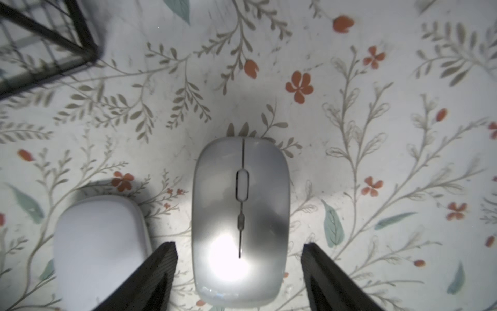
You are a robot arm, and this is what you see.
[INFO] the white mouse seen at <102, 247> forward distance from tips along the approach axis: 0.6cm.
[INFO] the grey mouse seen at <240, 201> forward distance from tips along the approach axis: 1.0cm.
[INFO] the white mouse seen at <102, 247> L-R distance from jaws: Left: 8.3cm.
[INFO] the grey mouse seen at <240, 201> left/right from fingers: Left: 0.1cm.
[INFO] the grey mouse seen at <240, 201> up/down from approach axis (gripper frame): Up: 2.4cm.
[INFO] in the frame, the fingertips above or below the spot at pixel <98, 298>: Above.
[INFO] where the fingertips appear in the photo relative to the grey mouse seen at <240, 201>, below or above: Below.
